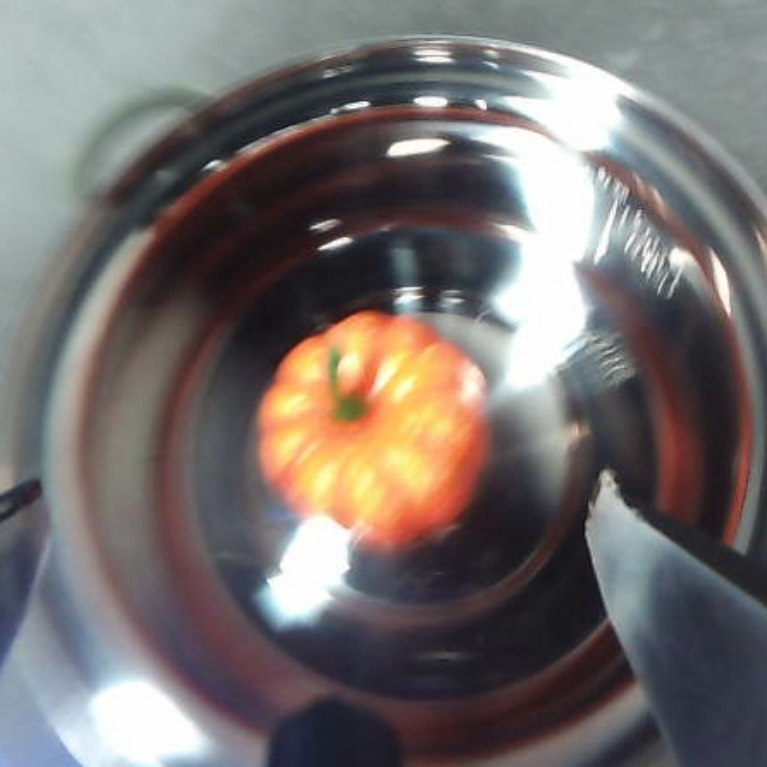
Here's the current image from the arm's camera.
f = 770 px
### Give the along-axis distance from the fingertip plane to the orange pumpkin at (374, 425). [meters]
0.108 m.

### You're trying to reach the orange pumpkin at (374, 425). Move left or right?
Right.

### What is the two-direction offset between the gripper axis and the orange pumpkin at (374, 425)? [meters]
Right by 0.017 m / down by 0.040 m.

